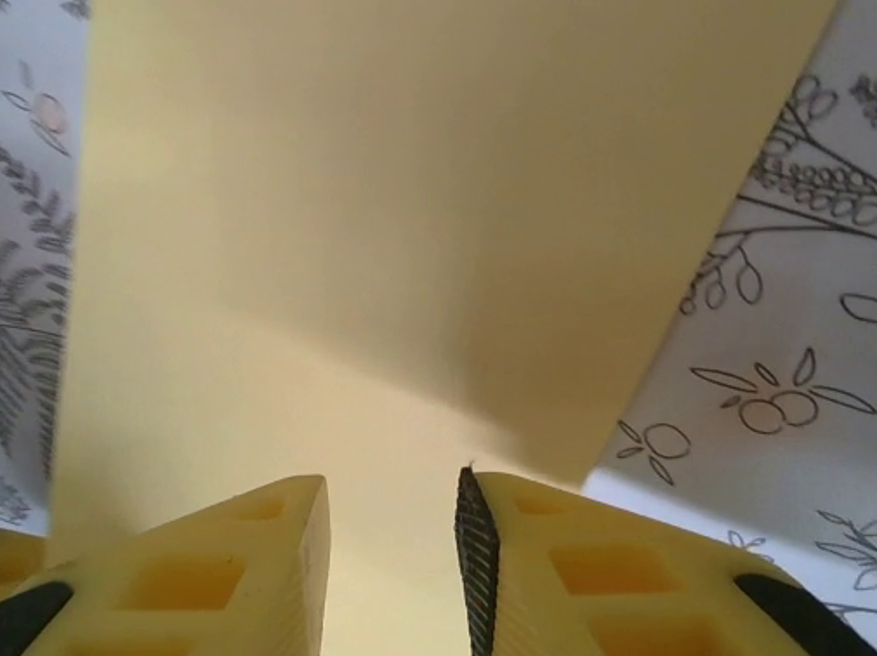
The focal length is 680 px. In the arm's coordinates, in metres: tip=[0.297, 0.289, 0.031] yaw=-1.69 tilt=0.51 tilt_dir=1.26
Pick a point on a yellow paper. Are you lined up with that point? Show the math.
Yellow paper: at (438, 87)
Where the gripper would land: (454, 430)
Gap right in the image: about -0.002 m
Gap up in the image: about 0.054 m
Image right, in the arm's axes = (cos(yaw), sin(yaw)) = (cos(-1.69), sin(-1.69)) = (-0.119, -0.993)
Image up, in the arm's axes = (-sin(yaw), cos(yaw)) = (0.993, -0.119)
Move = gap right * image right + gap up * image up = -0.002 * (-0.119, -0.993) + 0.054 * (0.993, -0.119) = (0.054, -0.004) m
Target = tip + move = (0.297, 0.289) + (0.054, -0.004) = (0.351, 0.285) m
Length of the move = sqrt(0.054^2 + (-0.004)^2) = 0.054 m
Lined up (within 0.02 m)? 0.054 >= 0.02, so no
